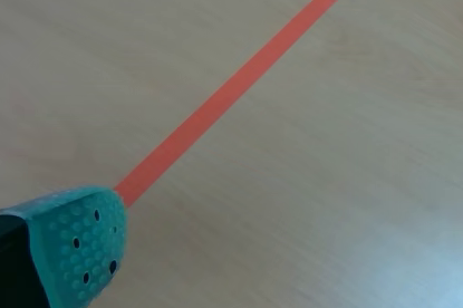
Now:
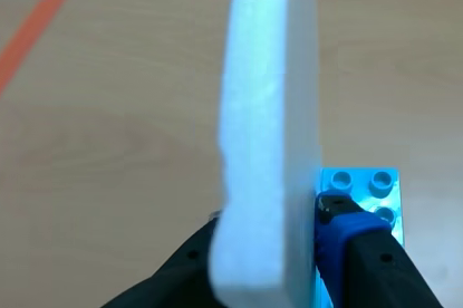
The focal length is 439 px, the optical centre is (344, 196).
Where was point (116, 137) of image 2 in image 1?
[405, 64]
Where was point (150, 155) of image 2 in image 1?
[424, 84]
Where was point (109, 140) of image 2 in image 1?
[400, 64]
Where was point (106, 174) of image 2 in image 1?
[395, 85]
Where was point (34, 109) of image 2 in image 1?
[354, 26]
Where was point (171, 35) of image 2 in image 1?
[451, 10]
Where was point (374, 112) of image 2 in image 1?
out of view
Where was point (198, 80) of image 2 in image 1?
out of view
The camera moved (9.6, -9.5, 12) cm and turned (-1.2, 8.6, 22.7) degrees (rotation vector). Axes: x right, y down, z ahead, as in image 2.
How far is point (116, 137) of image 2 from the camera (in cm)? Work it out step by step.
Same point in image 1: (405, 64)
Lens distortion: small
Corrected for the turn = (405, 64) rotated by (1.2, -8.6, -22.7) degrees = (283, 54)
Parallax in x = 283 − 116 = 167 px
Pixels from centre = 283 − 344 = -61 px
Depth = (focal length × move right − pixels from centre × move ahead) / parallax = (439 × 9.6 − (-61) × 12) / 167 = (4214.4 − (-732)) / 167 = 4946.4 / 167 = 29.6 cm
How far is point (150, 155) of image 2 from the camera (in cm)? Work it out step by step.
Same point in image 1: (424, 84)
Lens distortion: small
Corrected for the turn = (424, 84) rotated by (1.2, -8.6, -22.7) degrees = (308, 66)
Parallax in x = 308 − 150 = 158 px
Pixels from centre = 308 − 344 = -36 px
Depth = (focal length × move right − pixels from centre × move ahead) / parallax = (439 × 9.6 − (-36) × 12) / 158 = (4214.4 − (-432)) / 158 = 4646.4 / 158 = 29.4 cm
